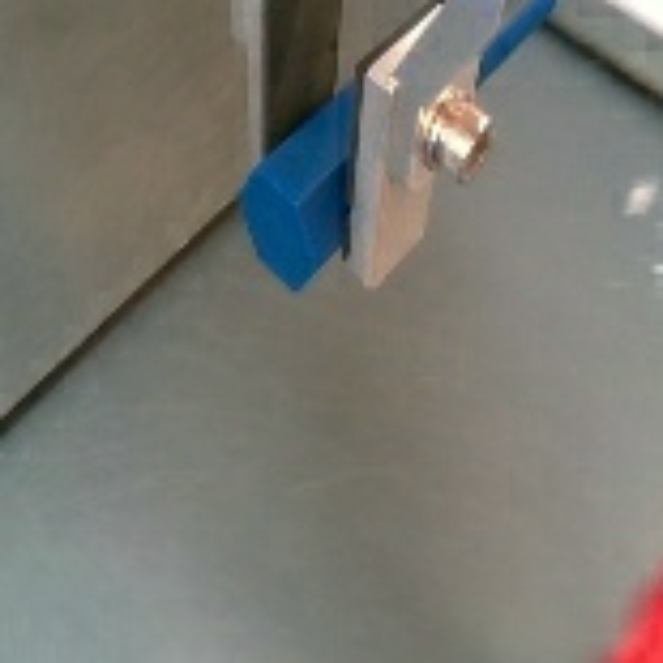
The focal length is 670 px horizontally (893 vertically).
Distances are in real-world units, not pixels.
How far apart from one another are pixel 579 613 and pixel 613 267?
0.348 feet

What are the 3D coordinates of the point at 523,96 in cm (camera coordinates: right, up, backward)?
(8.6, 7.9, -30.5)

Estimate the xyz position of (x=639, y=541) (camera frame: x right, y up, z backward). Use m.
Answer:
(0.097, -0.050, -0.217)

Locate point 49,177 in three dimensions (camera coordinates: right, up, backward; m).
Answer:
(-0.098, 0.040, -0.227)

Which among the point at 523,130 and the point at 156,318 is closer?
the point at 156,318

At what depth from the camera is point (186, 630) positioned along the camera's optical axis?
202mm

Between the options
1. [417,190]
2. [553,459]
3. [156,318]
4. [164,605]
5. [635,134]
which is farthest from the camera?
[635,134]

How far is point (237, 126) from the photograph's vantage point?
26.6cm

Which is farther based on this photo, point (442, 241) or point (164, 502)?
point (442, 241)

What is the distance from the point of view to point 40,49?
22.3 cm

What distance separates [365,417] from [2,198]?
13.6cm

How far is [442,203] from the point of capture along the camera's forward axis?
0.910ft

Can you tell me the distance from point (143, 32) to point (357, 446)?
5.42 inches

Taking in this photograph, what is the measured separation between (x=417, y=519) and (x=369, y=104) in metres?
0.126

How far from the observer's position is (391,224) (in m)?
0.139

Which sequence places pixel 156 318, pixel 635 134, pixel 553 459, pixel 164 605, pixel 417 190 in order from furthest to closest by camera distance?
pixel 635 134 → pixel 156 318 → pixel 553 459 → pixel 164 605 → pixel 417 190

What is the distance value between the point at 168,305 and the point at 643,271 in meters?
0.182

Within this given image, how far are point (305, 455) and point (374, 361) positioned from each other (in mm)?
37

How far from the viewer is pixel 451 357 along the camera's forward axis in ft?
0.805

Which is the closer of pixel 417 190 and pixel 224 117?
pixel 417 190

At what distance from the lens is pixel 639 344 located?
0.817 ft

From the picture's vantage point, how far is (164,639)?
0.201m

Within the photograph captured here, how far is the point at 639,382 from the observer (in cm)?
24.2
